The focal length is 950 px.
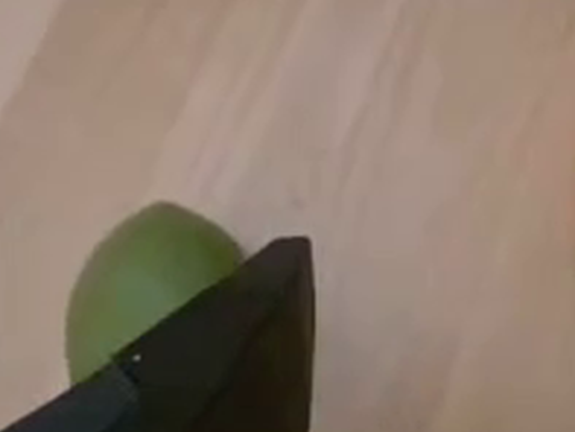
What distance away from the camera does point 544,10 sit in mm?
262

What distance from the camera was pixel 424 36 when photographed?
10.39 inches

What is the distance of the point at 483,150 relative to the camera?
0.837ft

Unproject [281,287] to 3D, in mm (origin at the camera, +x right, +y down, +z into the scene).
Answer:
(0, 7, 93)

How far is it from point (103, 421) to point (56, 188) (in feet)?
0.680

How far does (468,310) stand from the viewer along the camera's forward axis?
0.247 m

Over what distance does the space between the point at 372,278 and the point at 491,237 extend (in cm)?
3.4

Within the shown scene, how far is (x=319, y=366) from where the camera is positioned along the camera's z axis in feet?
0.814

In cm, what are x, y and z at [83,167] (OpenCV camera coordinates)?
(-5.6, -1.4, 26.7)

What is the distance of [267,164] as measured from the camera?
26.1 centimetres

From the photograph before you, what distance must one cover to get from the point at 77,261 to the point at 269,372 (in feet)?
0.589

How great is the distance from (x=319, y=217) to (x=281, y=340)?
0.162 metres

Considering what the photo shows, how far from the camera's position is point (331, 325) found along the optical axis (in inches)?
9.84

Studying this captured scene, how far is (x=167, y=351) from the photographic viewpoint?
3.04 inches

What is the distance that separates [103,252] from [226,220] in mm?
43

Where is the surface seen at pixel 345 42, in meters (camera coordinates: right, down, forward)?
(0.017, -0.050, 0.267)

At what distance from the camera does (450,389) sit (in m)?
0.243
